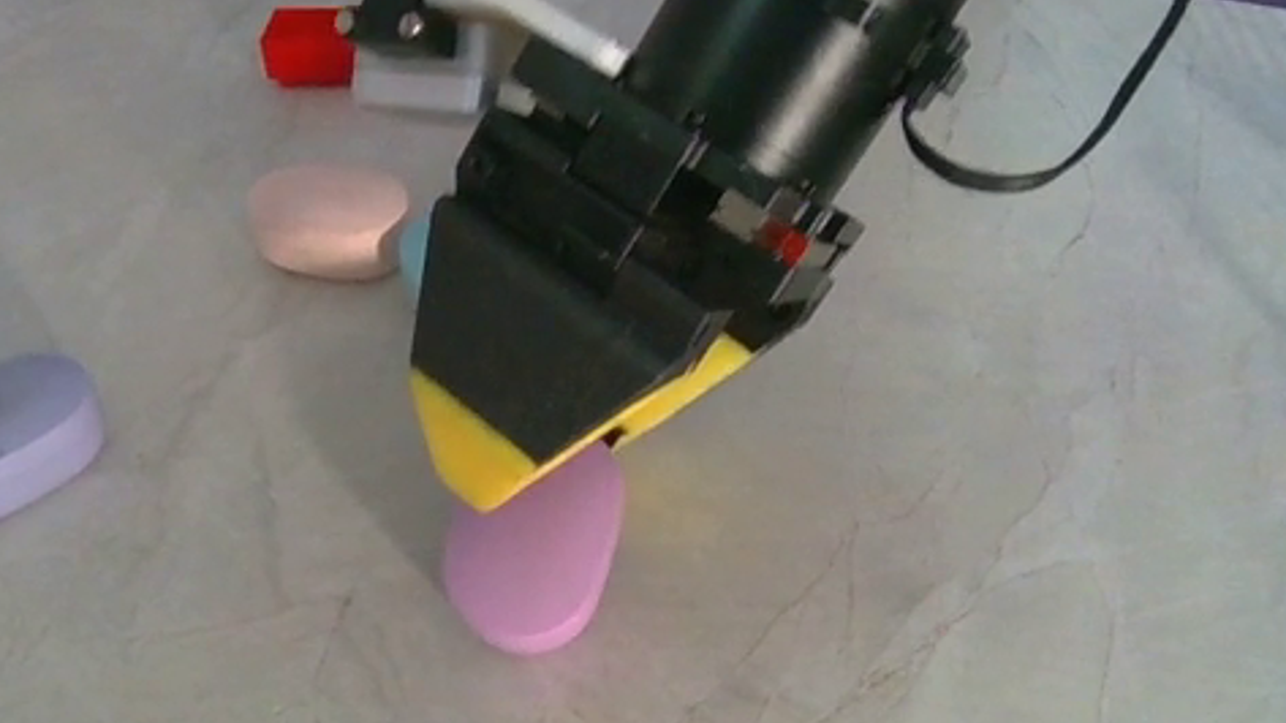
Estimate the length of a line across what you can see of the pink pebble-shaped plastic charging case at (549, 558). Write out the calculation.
True size ≈ 4.8 cm
Endpoints: (453, 601), (622, 526)
Size in the image = √((622 − 453)² + (601 − 526)²) = 185 px
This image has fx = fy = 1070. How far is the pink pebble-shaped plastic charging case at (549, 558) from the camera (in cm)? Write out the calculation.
Distance from the camera = focal length × true size / size in the image = 1070 × 4.8 / 185 = 27.8 cm
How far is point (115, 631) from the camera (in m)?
0.28
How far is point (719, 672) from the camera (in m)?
0.27
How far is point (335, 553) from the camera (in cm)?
30.0
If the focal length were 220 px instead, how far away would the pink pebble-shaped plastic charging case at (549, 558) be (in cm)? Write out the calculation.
Distance from the camera = focal length × true size / size in the image = 220 × 4.8 / 185 = 5.7 cm
